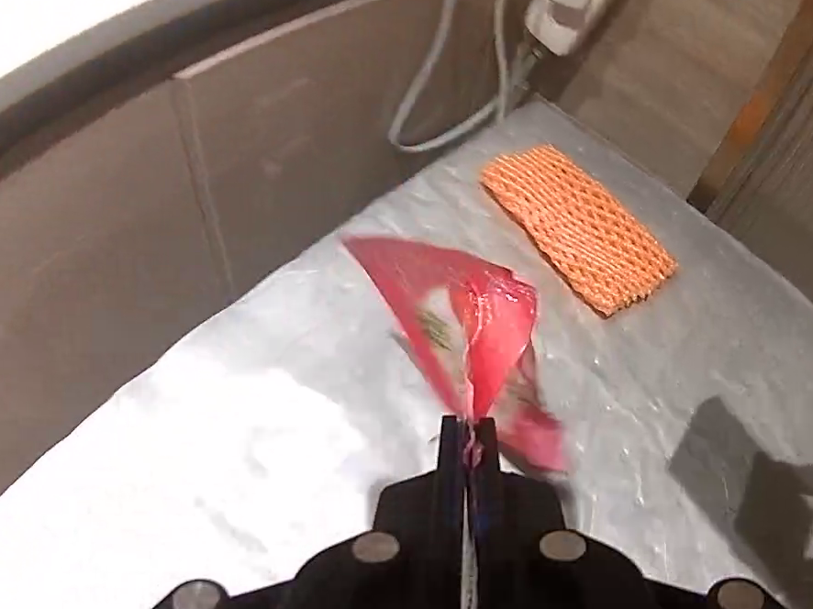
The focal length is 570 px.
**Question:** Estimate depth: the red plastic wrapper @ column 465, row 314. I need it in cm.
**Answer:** 14.9 centimetres

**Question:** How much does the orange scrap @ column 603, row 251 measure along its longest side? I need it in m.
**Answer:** 0.128 metres

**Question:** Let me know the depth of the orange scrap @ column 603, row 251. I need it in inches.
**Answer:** 13.7 inches

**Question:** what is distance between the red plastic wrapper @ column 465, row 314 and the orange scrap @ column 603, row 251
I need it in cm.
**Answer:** 22.0 centimetres

